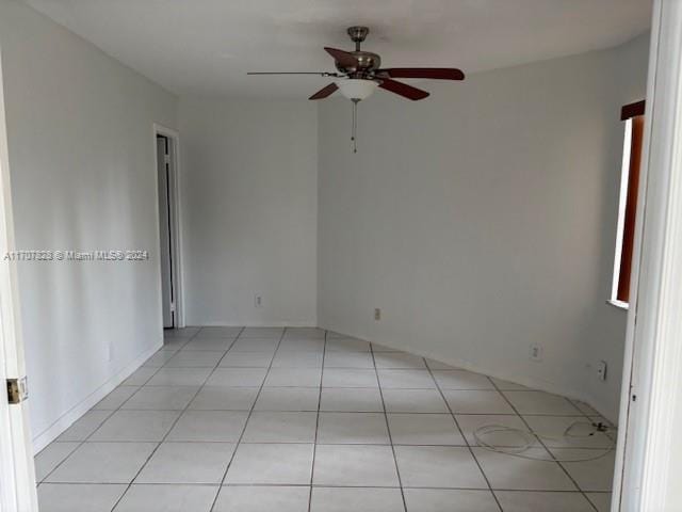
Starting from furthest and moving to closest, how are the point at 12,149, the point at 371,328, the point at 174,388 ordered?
the point at 371,328, the point at 174,388, the point at 12,149

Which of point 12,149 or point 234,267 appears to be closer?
point 12,149

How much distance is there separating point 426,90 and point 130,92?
8.10 ft

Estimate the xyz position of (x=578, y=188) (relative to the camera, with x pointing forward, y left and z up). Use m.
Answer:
(3.39, -1.66, 0.47)

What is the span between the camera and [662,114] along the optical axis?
1.02 metres

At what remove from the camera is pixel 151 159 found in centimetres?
440

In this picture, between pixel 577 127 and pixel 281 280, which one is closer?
pixel 577 127

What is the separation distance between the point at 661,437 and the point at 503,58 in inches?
120

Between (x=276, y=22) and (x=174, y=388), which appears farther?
(x=174, y=388)

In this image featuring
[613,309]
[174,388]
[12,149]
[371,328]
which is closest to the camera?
[12,149]

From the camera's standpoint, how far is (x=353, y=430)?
3.05 meters

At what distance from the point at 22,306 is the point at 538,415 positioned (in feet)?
10.5

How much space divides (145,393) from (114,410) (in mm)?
319

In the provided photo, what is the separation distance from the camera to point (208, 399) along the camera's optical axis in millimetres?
3504

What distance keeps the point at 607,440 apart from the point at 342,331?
2795mm

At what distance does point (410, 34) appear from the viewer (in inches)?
118

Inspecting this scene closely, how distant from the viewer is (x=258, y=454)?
2.74 meters

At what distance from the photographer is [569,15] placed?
2.63 meters

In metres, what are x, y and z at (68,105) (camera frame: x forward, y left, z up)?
(3.03, 1.70, 0.94)

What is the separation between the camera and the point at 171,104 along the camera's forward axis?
16.2 ft

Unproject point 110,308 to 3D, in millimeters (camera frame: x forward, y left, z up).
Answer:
(3650, 1733, -396)

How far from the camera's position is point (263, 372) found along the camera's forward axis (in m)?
4.06

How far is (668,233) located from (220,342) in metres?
4.40
